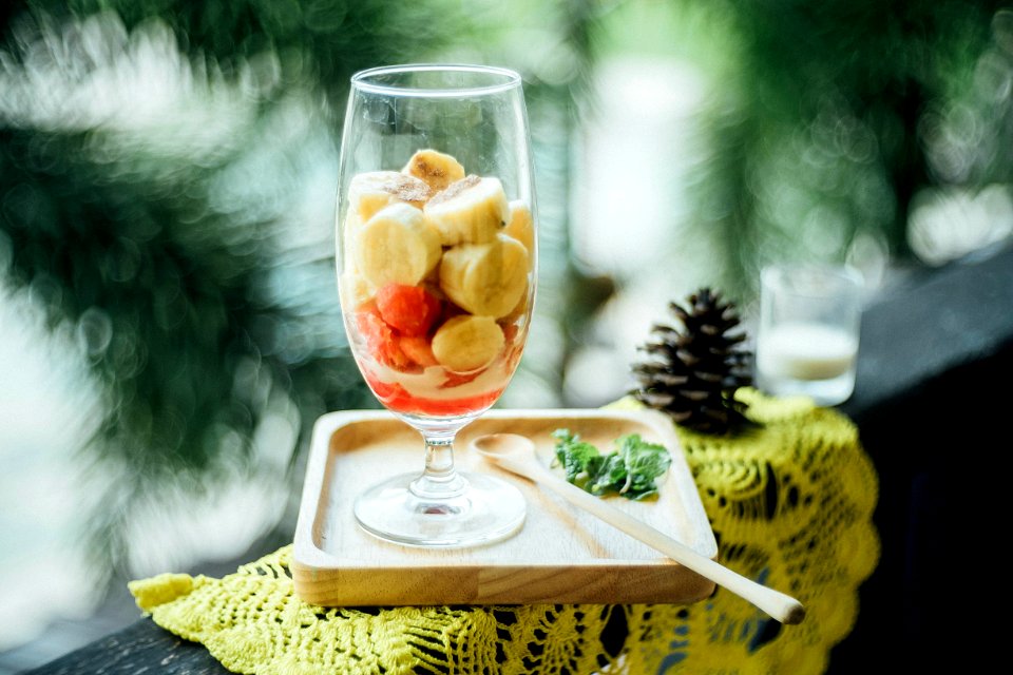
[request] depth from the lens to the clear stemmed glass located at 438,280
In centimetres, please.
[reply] 55.3 cm or so.
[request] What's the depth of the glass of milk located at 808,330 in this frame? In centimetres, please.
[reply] I'd say 76.7 cm.
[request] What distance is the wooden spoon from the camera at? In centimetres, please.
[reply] Maybe 56.7 cm.
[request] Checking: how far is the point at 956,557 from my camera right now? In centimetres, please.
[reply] That's 81.7 cm.
